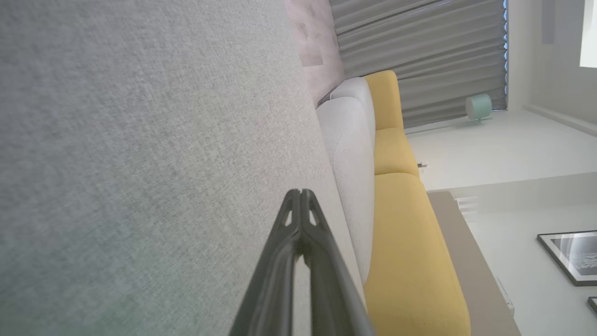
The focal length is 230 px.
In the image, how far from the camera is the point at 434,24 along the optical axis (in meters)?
2.814

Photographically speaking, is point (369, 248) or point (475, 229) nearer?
point (369, 248)

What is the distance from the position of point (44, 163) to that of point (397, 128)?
9.518ft

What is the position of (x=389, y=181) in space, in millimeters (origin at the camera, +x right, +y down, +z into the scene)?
(630, 21, 1587)

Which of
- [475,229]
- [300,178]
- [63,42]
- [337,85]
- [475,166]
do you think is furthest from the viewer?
[337,85]

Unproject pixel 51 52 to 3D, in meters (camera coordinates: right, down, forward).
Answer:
(-0.097, -0.049, 0.082)

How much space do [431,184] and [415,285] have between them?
1344 millimetres

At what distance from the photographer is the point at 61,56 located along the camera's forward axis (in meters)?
0.085

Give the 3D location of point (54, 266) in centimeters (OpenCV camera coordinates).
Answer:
(-9.1, 3.3, 8.0)

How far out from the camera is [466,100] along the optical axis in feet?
9.194

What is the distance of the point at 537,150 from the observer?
6.288ft

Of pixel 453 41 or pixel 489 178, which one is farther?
pixel 453 41

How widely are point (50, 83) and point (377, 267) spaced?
41.37 inches

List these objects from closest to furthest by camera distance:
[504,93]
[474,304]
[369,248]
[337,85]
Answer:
[369,248] → [474,304] → [337,85] → [504,93]

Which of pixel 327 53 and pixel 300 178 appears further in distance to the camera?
pixel 327 53

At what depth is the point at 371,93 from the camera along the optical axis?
261.0 cm

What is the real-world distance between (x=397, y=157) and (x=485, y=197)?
0.745m

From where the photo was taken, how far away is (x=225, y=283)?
14.7cm

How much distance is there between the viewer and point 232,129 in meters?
0.168

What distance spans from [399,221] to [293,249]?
124.2cm

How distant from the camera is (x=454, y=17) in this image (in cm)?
272.2

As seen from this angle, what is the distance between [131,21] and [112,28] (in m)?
0.013

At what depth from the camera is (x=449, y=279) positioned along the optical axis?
846 mm
